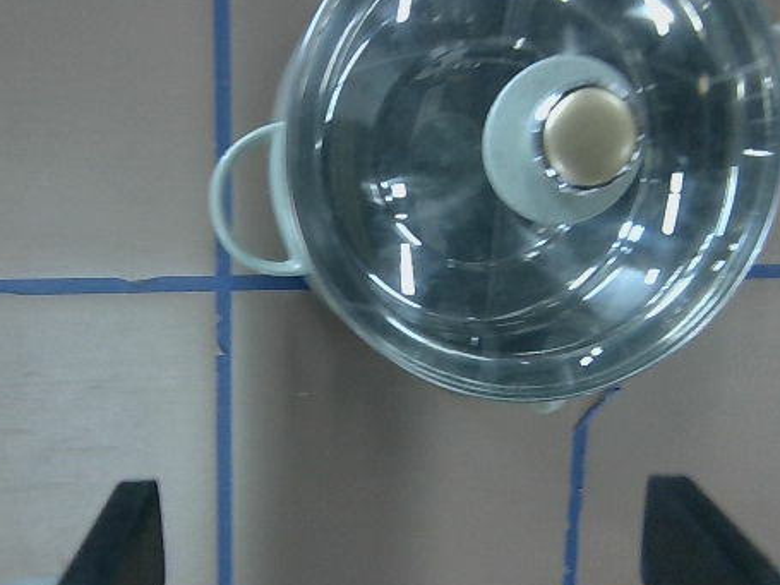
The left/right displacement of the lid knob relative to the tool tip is 8.0 cm right.
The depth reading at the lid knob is 30.8 cm.
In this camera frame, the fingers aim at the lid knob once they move up.
